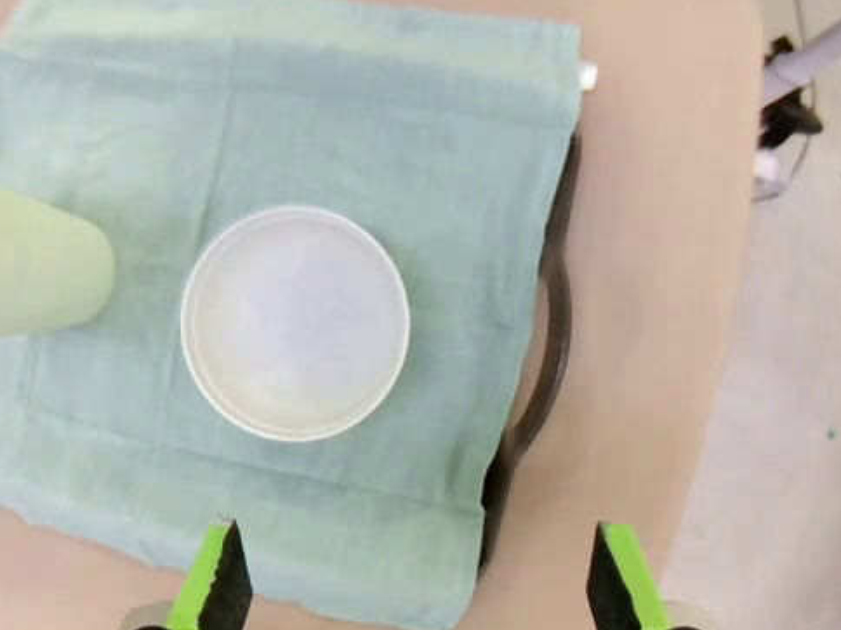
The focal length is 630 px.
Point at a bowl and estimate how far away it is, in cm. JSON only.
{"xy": [297, 320], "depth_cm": 34.4}
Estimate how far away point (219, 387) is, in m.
0.311
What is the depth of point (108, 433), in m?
0.355
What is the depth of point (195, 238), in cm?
34.6
